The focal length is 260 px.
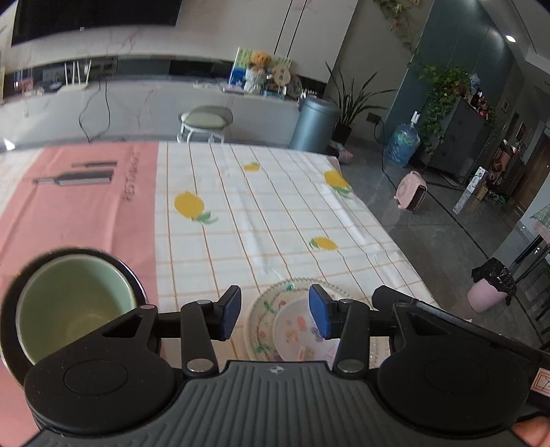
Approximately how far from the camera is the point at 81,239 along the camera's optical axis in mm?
266

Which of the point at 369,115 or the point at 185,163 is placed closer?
the point at 185,163

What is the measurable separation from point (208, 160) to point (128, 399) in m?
0.498

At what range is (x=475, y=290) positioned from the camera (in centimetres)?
96.6

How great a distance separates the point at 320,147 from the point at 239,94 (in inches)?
23.82

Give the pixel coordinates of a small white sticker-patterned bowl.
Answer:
(296,330)

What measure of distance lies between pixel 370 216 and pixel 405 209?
1205mm

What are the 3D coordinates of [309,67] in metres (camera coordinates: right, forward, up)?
(0.245, 1.576, 1.175)

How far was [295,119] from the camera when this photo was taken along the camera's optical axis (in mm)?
1586

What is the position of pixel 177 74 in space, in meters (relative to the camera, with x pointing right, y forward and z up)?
(-0.637, 1.363, 1.017)

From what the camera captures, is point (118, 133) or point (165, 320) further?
point (118, 133)

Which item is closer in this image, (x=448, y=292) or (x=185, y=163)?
(x=185, y=163)

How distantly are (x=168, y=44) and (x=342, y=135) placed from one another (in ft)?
4.543

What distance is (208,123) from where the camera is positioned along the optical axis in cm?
120.7

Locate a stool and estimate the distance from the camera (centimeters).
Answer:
[206,120], 120.7 centimeters

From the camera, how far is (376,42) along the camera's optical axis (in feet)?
5.027

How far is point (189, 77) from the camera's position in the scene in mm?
1412

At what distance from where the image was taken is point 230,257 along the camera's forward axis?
324 mm

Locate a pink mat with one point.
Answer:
[86,206]

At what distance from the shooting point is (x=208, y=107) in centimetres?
115.1
